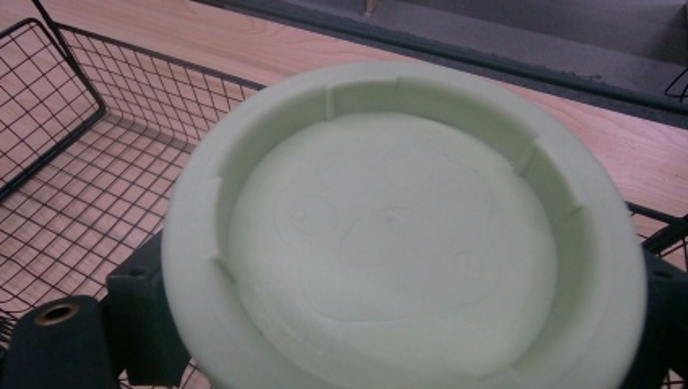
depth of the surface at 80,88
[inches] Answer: 11.6 in
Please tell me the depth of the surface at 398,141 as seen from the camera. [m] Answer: 0.085 m
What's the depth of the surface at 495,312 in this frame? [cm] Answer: 6.3 cm
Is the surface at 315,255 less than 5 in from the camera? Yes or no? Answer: Yes
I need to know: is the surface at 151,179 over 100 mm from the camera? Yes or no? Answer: Yes
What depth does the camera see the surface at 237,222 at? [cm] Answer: 7.3 cm
